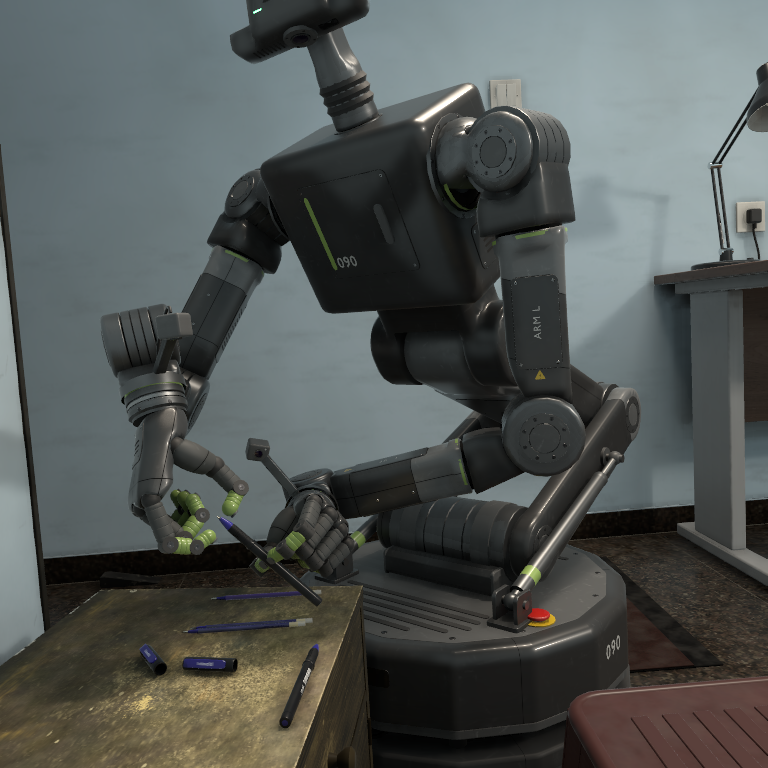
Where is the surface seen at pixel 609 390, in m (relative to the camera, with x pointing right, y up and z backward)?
(0.420, -0.012, -1.325)

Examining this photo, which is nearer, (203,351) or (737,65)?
(203,351)

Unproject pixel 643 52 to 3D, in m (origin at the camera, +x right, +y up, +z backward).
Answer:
(0.711, 0.909, -1.953)

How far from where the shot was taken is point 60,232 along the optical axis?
1.860 meters

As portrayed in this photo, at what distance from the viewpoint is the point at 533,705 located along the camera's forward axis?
890 millimetres

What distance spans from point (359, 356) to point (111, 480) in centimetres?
74.9

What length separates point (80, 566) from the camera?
75.97 inches

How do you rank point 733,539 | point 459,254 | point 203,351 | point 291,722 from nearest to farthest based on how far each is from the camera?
point 291,722, point 459,254, point 203,351, point 733,539

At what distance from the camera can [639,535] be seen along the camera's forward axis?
2.056 m

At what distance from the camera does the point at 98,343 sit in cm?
189.2

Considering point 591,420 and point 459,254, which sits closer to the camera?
point 459,254

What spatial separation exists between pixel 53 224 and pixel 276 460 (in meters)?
0.850

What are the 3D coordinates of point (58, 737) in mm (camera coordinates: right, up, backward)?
(-262, -285, -574)

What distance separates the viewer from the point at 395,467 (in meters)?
0.872

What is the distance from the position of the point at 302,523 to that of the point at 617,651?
0.546 m

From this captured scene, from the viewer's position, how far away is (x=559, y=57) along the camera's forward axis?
1934 mm

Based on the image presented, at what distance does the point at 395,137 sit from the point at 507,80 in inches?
49.07

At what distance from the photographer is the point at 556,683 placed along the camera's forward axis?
90.3 cm

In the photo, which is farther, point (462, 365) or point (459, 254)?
point (462, 365)

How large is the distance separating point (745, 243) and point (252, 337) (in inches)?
55.60

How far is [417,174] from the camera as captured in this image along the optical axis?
0.848 meters

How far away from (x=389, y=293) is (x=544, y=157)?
295mm

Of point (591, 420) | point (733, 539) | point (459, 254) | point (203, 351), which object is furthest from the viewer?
point (733, 539)
